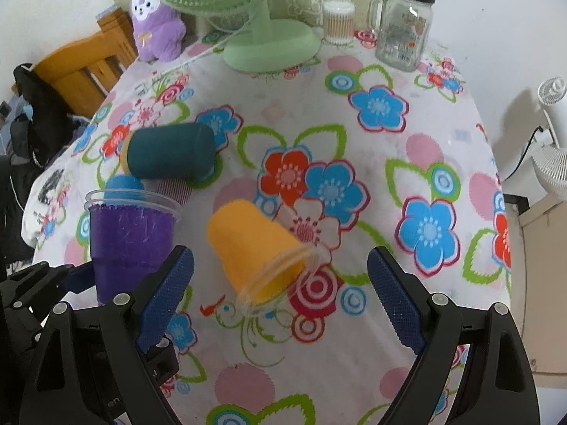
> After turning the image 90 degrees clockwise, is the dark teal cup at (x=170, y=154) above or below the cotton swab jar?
above
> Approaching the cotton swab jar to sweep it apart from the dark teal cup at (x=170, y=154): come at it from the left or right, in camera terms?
left
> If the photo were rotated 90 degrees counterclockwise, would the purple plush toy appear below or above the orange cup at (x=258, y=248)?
below
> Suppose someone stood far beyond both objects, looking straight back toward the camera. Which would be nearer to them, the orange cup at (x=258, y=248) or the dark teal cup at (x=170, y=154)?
the dark teal cup
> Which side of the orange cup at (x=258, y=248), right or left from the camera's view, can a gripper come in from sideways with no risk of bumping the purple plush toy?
right
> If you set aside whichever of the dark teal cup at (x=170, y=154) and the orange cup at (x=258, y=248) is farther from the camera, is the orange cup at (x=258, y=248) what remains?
yes
